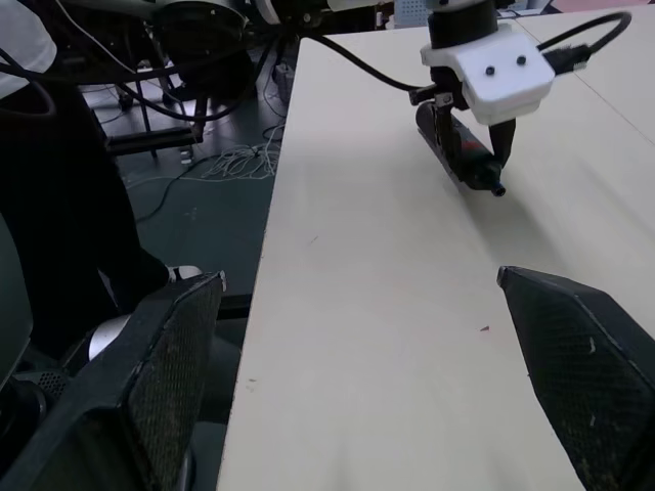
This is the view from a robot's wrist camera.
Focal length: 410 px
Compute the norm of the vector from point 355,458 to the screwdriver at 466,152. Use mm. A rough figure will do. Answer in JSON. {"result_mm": 260}
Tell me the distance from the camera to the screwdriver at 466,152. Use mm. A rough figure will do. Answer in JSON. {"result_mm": 348}
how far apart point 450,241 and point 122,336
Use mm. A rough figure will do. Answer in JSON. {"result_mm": 284}
